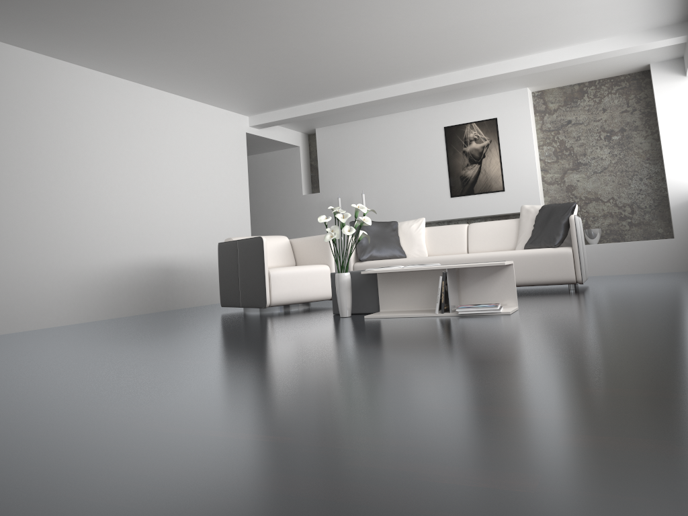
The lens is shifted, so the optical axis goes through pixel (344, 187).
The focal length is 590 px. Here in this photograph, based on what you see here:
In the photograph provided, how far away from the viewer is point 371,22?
5313 mm

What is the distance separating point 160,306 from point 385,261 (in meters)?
2.51

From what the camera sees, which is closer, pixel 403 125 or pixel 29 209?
pixel 29 209

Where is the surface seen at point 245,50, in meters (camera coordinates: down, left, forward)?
(-1.33, 0.96, 5.78)

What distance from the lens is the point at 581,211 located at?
301 inches

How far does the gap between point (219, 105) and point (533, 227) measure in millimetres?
4165

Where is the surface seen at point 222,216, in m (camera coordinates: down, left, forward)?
(0.37, 1.55, 7.51)

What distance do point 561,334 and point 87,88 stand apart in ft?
16.7

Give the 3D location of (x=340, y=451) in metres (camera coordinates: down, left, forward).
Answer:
(0.54, 0.01, 1.22)

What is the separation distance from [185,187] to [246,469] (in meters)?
6.09

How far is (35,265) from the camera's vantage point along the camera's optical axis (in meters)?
5.18

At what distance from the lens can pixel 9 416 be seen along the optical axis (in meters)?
1.77

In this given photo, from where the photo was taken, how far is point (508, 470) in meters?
1.04

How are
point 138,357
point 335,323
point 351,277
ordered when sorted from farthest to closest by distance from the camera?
point 351,277, point 335,323, point 138,357

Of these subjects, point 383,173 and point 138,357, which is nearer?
point 138,357

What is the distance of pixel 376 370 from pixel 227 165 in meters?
5.95

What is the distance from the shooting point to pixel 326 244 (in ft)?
18.0

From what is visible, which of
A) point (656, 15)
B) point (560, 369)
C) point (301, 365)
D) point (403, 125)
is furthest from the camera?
point (403, 125)

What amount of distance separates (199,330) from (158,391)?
6.82ft

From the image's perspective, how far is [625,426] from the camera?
49.1 inches

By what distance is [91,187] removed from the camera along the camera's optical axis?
229 inches

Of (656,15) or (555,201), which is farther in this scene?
(555,201)

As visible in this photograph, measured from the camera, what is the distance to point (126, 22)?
4.95 metres
